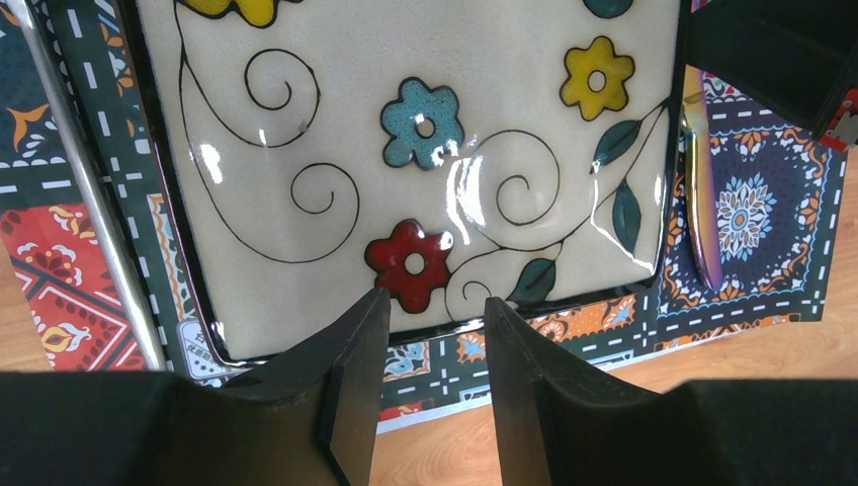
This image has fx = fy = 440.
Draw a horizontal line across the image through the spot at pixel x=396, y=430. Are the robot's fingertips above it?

yes

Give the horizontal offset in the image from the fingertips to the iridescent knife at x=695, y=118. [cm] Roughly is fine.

right by 13

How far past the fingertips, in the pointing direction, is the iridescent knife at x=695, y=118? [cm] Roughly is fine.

11

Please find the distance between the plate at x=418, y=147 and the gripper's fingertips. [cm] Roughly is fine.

7

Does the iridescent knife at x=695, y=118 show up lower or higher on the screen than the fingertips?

higher

